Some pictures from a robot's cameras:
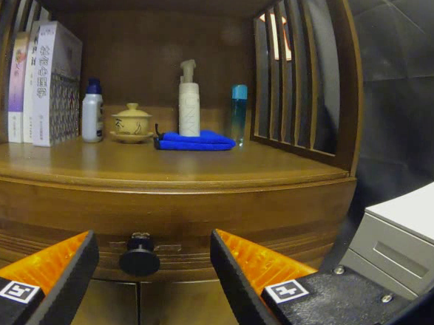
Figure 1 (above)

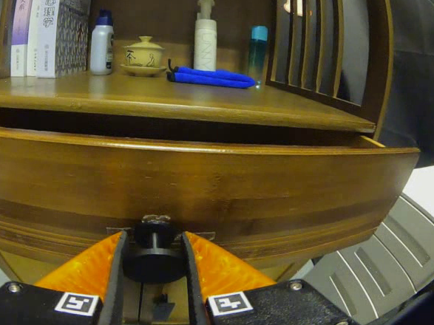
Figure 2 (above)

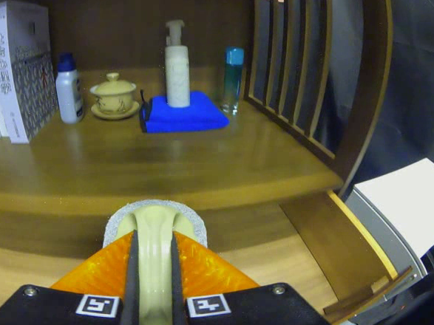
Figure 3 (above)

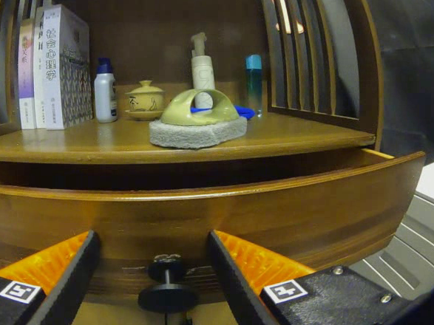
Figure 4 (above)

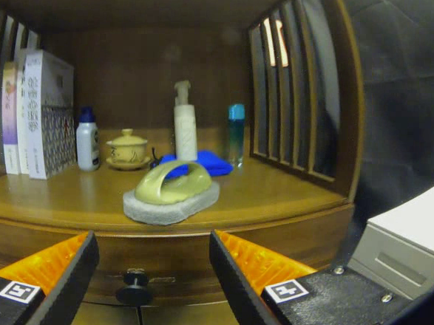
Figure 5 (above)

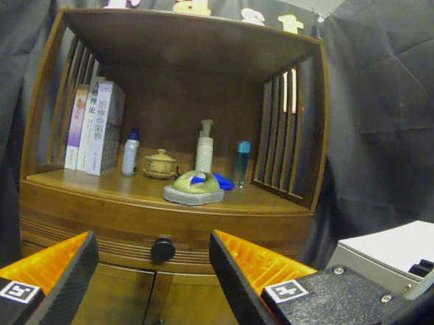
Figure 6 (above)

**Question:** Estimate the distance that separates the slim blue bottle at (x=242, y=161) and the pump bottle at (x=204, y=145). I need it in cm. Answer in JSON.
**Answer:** {"estimate_cm": 12.1}

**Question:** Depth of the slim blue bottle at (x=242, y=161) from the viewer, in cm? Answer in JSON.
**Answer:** {"estimate_cm": 69.9}

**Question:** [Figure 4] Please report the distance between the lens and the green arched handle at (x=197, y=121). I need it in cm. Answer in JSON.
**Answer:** {"estimate_cm": 23.4}

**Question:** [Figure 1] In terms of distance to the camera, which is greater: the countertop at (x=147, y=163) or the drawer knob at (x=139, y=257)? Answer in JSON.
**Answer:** {"estimate": "countertop"}

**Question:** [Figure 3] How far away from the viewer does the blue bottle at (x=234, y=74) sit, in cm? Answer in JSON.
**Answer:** {"estimate_cm": 43.9}

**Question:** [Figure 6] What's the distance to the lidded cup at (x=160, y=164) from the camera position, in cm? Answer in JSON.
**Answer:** {"estimate_cm": 61.3}

